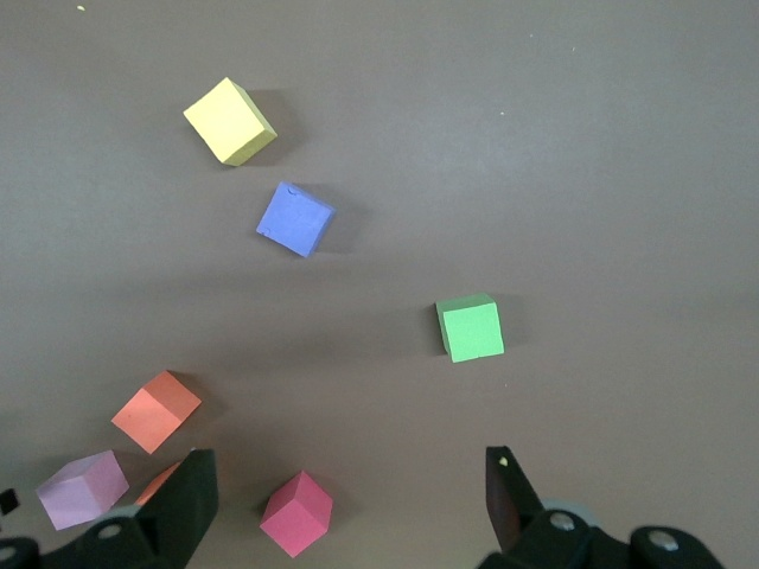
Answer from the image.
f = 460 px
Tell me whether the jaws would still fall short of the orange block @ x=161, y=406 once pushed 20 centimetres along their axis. Yes
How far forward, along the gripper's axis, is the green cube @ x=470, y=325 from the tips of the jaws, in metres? Roughly 0.340 metres ahead of the tips.
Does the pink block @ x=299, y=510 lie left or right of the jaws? Left, as far as I can tell.
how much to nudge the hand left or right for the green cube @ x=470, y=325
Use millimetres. Estimate: 111 millimetres right.
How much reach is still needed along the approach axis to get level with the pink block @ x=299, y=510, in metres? The pink block @ x=299, y=510 is 0.357 metres ahead.
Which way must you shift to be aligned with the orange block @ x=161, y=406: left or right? For the orange block @ x=161, y=406, it's left.
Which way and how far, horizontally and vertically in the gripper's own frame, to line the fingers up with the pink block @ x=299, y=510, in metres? The in-plane displacement from the gripper axis to the pink block @ x=299, y=510 amounts to 0.085 metres left and 0.252 metres down.
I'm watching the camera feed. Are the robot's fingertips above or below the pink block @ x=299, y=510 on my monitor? In the photo, the robot's fingertips are above the pink block @ x=299, y=510.
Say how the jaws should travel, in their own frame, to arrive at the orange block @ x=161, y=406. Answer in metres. It's 0.239 metres left, 0.119 metres down and 0.351 metres forward in the gripper's frame.
